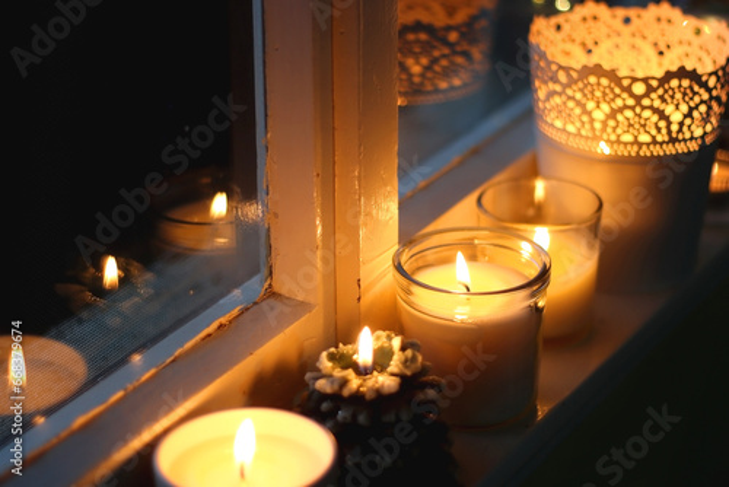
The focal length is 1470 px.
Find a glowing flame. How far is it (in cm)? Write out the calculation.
Pixel: (245, 446)
Edge pixels: (242, 477), (247, 417)
Span in pixels = sqrt((247 - 242)^2 + (477 - 417)^2) = 60 px
Physical span ≈ 2.3 cm
Distance = focal length * physical span / span in pixels = 1470 * 2.3 / 60 = 56.3 cm
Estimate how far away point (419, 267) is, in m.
0.690
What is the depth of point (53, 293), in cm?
59.9
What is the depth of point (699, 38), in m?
0.766
